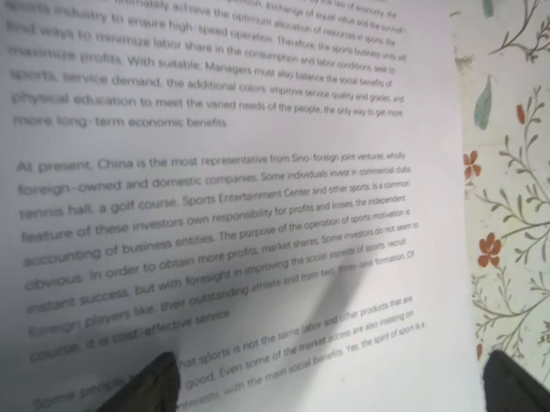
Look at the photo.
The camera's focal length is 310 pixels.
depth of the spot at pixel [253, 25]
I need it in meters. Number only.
0.121
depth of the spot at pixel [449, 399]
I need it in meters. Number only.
0.144
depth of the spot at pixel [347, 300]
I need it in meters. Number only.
0.130
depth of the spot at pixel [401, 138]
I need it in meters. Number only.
0.139
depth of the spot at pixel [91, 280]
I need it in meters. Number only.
0.107
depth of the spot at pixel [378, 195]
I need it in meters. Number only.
0.135
